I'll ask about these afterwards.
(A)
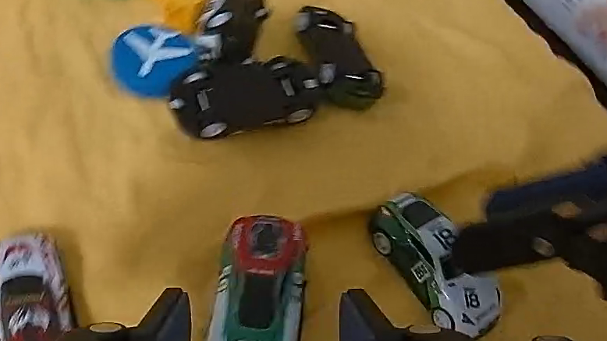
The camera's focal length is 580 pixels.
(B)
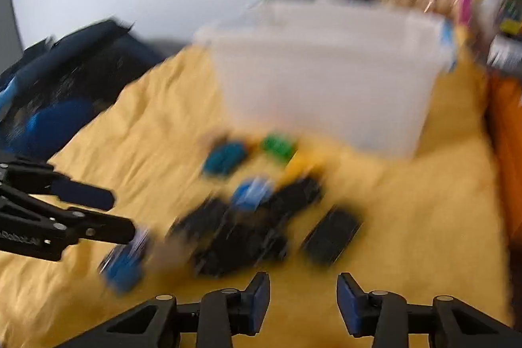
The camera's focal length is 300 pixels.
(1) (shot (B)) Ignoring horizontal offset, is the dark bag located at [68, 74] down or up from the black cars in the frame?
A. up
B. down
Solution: A
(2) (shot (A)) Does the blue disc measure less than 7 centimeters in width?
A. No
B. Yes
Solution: B
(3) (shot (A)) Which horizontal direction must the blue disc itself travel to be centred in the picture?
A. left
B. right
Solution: B
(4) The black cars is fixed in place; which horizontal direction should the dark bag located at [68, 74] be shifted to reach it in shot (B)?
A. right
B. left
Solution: A
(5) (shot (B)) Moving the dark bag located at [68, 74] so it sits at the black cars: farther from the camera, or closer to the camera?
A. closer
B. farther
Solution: A
